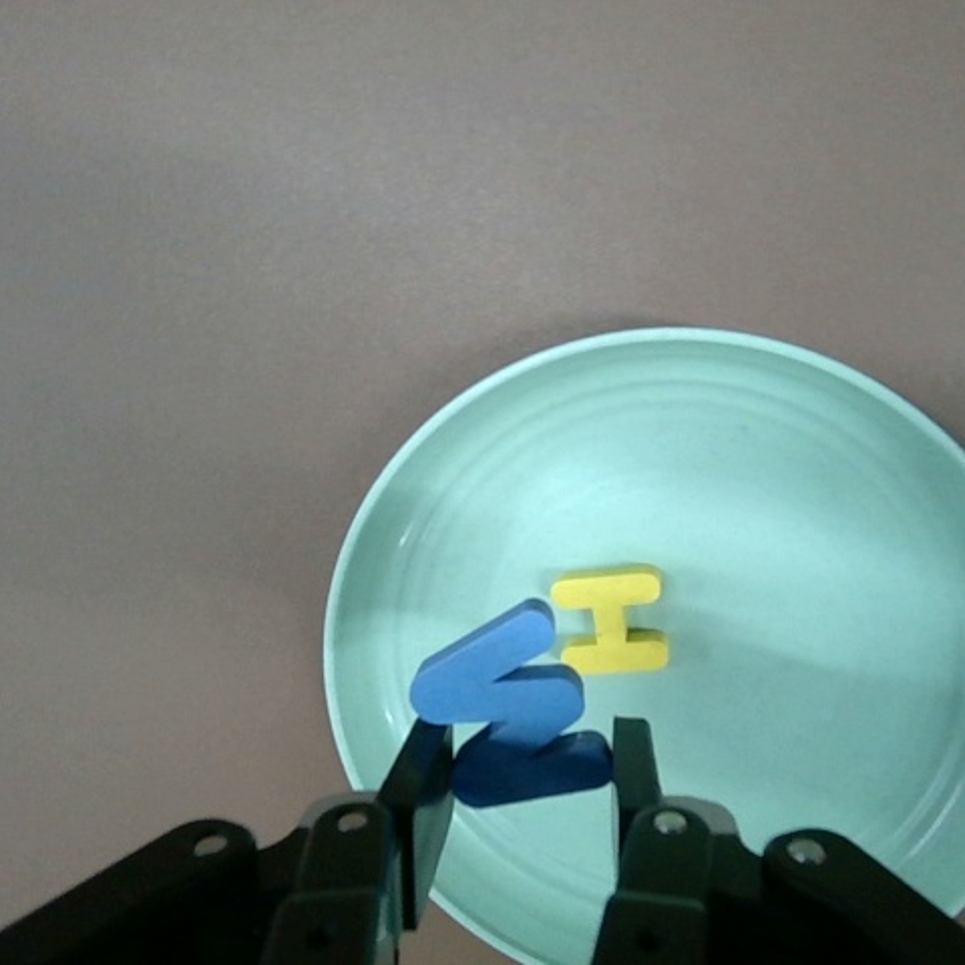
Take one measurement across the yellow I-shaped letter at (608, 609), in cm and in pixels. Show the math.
Physical size ~ 3.1 cm
Endpoints: (604, 569), (615, 673)
Size in pixels = sqrt((615 - 604)**2 + (673 - 569)**2) = 105 px
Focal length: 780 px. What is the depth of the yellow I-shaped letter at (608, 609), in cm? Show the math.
Distance = focal length * physical size / size in pixels = 780 * 3.1 / 105 = 23.0 cm
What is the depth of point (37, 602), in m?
0.268
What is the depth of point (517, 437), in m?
0.221
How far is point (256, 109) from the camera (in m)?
0.225
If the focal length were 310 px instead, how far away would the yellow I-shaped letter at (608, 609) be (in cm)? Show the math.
Distance = focal length * physical size / size in pixels = 310 * 3.1 / 105 = 9.2 cm
